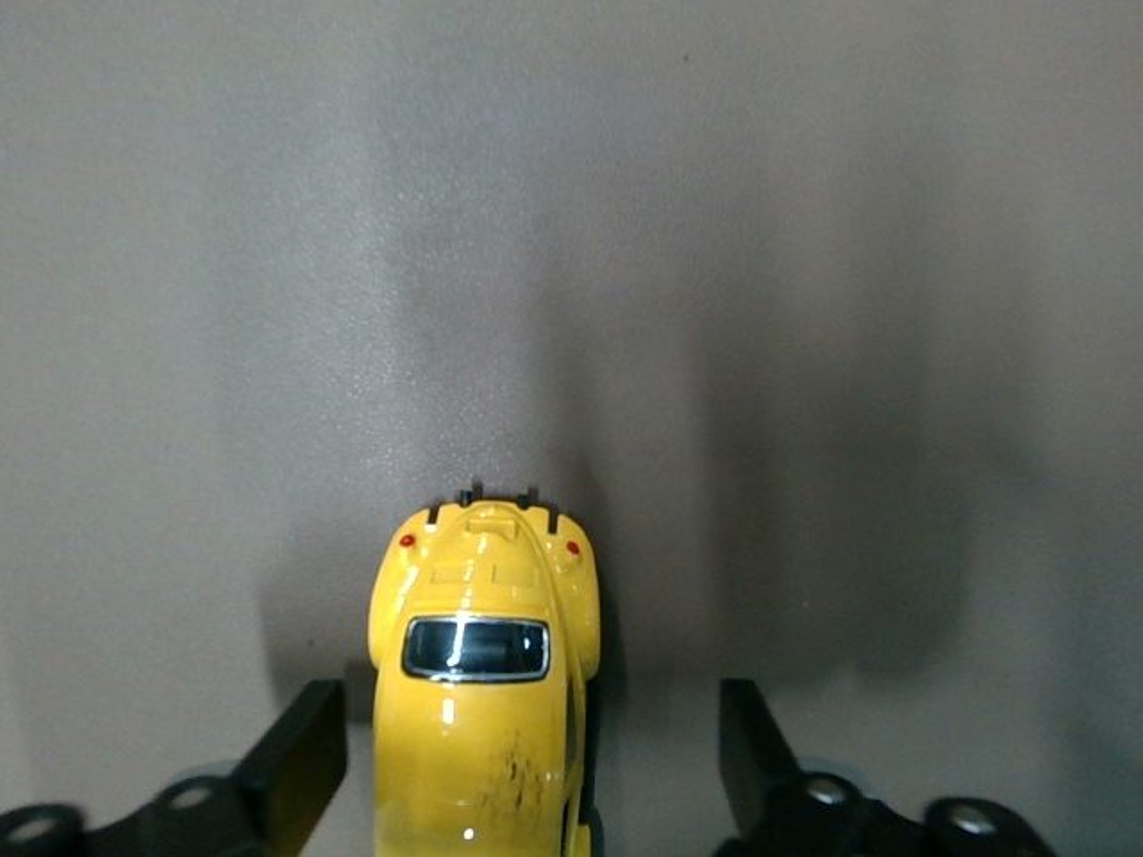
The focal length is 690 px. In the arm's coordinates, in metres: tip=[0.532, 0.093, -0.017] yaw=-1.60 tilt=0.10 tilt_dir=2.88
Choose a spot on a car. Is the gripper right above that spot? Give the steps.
Car: pixel (479, 695)
Spot straight below the gripper: (533, 697)
Gap right in the picture ≈ -0.005 m
Gap up in the picture ≈ 0.027 m
Picture right, in the arm's axes = (cos(yaw), sin(yaw)) = (cos(-1.60), sin(-1.60)) = (-0.029, -1.000)
Picture up, in the arm's axes = (-sin(yaw), cos(yaw)) = (1.000, -0.029)
Move = gap right * picture right + gap up * picture up = -0.005 * (-0.029, -1.000) + 0.027 * (1.000, -0.029) = (0.027, 0.004) m
New position = tip + move = (0.532, 0.093) + (0.027, 0.004) = (0.559, 0.097) m
Length of the move = sqrt(0.027^2 + 0.004^2) = 0.027 m
Lined up (within 0.02 m)? 0.027 >= 0.02, so no
